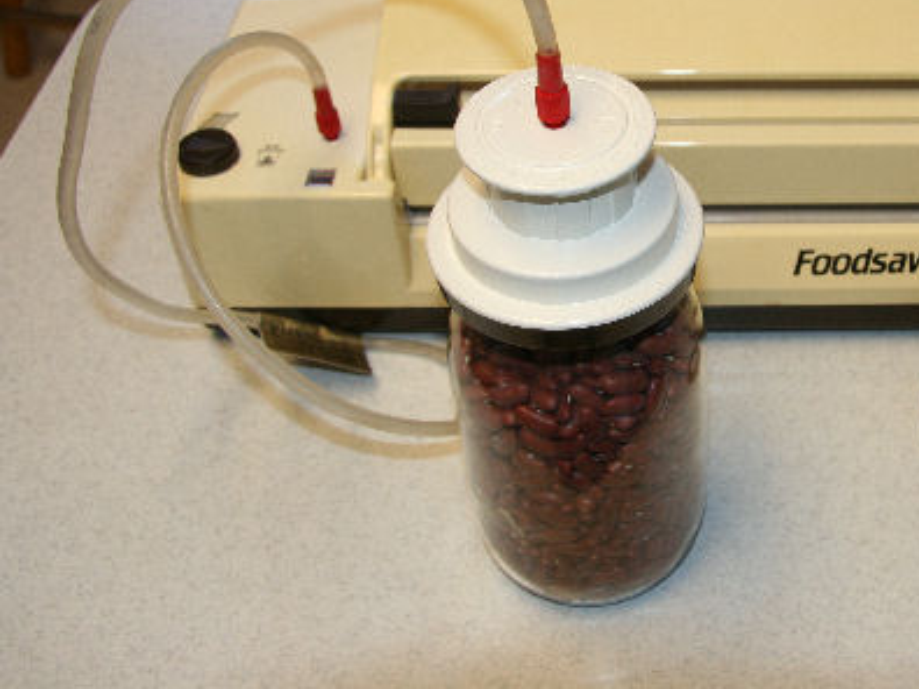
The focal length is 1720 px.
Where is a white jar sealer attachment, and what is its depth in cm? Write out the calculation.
Location: (561, 215)
Opposite edges: (566, 70), (573, 343)
Size in the image = sqrt((573 - 566)^2 + (343 - 70)^2) = 273 px
Actual size ≈ 9.7 cm
Distance from the camera = focal length * actual size / size in the image = 1720 * 9.7 / 273 = 61.1 cm
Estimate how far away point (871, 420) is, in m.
0.780
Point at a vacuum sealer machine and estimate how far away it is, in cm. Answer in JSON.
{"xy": [759, 115], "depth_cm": 77.1}
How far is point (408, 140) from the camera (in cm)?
75.3
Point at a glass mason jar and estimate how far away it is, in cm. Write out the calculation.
Location: (585, 450)
Opposite edges: (580, 338), (592, 604)
Size in the image = sqrt((592 - 580)^2 + (604 - 338)^2) = 266 px
Actual size ≈ 10.3 cm
Distance from the camera = focal length * actual size / size in the image = 1720 * 10.3 / 266 = 66.6 cm
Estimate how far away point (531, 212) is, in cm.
60.9
